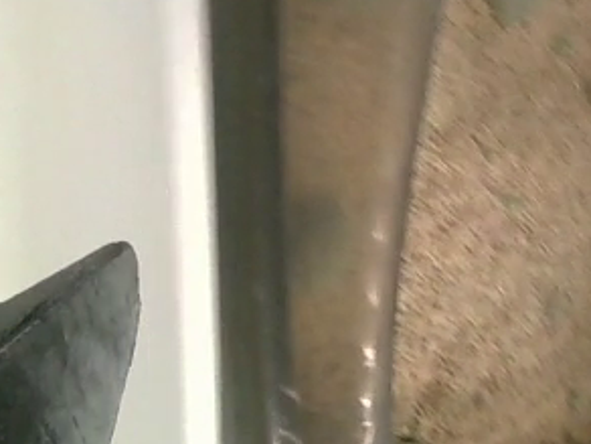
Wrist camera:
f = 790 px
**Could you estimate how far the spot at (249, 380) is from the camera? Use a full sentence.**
From where the picture was taken, the spot at (249, 380) is about 25.4 centimeters away.

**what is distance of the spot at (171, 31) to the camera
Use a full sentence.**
From the look of it, the spot at (171, 31) is 17.4 centimeters from the camera.

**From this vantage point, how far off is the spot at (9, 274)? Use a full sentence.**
The z-distance from the camera to the spot at (9, 274) is 24.6 centimeters.

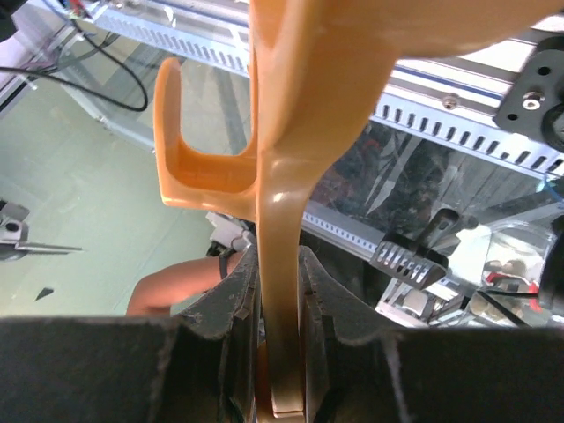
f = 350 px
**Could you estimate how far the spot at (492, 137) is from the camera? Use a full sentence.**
From where the picture was taken, the spot at (492, 137) is about 26.1 centimeters away.

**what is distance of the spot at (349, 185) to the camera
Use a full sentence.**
From the look of it, the spot at (349, 185) is 46.1 centimeters from the camera.

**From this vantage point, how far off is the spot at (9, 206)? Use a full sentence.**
The z-distance from the camera to the spot at (9, 206) is 79.8 centimeters.

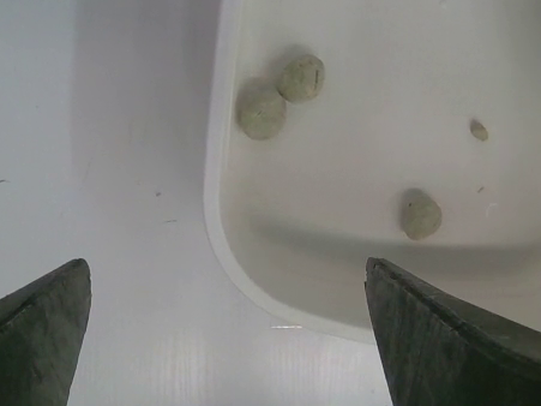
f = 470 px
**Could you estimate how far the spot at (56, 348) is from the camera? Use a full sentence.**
From where the picture was taken, the spot at (56, 348) is about 11.5 centimeters away.

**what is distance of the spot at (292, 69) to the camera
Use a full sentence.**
From the look of it, the spot at (292, 69) is 32.7 centimeters from the camera.

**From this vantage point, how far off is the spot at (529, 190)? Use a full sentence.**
The z-distance from the camera to the spot at (529, 190) is 38.4 centimeters.

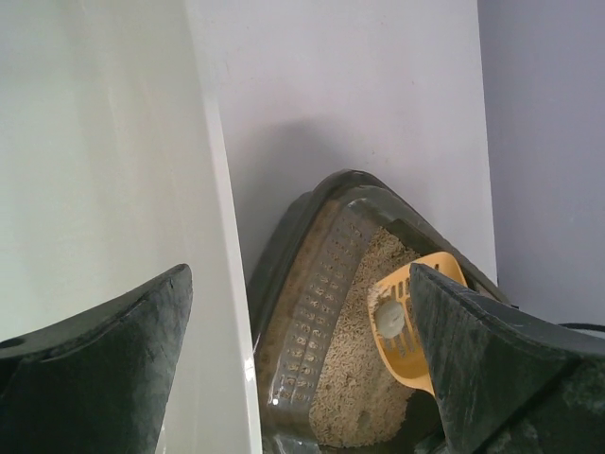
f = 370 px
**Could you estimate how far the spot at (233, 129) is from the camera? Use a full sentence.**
From where the picture was taken, the spot at (233, 129) is about 31.0 centimeters away.

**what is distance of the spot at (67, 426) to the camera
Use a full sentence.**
From the look of it, the spot at (67, 426) is 7.2 centimeters from the camera.

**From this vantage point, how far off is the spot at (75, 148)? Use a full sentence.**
The z-distance from the camera to the spot at (75, 148) is 23.3 centimeters.

